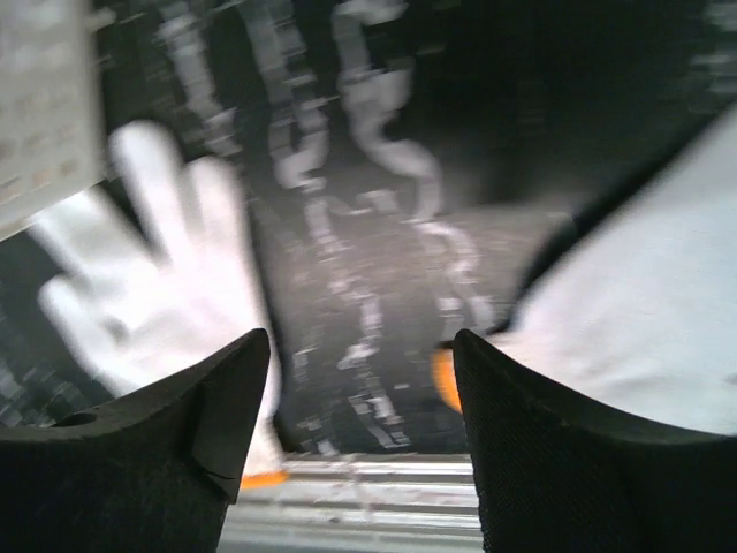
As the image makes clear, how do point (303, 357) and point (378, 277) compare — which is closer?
point (378, 277)

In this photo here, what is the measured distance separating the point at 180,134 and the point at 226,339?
0.109 metres

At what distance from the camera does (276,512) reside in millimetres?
333

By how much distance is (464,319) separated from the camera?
0.216 metres

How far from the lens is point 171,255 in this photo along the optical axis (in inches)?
9.03

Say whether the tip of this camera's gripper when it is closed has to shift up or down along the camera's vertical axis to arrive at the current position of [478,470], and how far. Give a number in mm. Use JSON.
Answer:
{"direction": "down", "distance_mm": 31}

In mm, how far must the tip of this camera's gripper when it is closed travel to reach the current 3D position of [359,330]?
84

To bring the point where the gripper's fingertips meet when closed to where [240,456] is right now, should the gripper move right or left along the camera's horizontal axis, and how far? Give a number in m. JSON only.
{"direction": "left", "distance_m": 0.032}

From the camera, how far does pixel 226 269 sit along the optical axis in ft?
0.732

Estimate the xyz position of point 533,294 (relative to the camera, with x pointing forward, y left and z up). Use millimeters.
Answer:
(193, -71, -5)

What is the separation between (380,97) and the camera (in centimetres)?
17.6

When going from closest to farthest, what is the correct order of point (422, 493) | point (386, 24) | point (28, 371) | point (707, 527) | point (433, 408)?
point (707, 527) < point (386, 24) < point (433, 408) < point (422, 493) < point (28, 371)

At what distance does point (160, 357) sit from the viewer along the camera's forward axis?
0.265 meters

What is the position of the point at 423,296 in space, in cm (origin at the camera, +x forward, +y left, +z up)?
(21.5, -2.6, -0.7)

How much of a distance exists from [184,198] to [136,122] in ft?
0.129

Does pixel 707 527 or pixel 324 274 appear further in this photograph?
pixel 324 274

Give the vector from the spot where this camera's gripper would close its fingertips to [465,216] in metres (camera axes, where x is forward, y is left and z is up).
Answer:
(0.042, -0.043, 0.047)

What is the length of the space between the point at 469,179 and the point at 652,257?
78mm

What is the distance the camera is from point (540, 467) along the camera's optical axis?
7.9cm

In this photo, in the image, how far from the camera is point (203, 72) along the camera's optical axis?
187 mm

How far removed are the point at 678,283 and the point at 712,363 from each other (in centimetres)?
4.6

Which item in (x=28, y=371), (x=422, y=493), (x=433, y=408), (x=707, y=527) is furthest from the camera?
(x=28, y=371)

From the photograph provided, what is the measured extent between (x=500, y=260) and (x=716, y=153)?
0.276ft

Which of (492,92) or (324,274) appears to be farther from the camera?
(324,274)

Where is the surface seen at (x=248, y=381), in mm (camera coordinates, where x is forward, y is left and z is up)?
(126, 34, -28)

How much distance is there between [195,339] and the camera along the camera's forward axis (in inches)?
9.94

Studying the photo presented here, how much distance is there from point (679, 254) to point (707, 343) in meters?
0.048
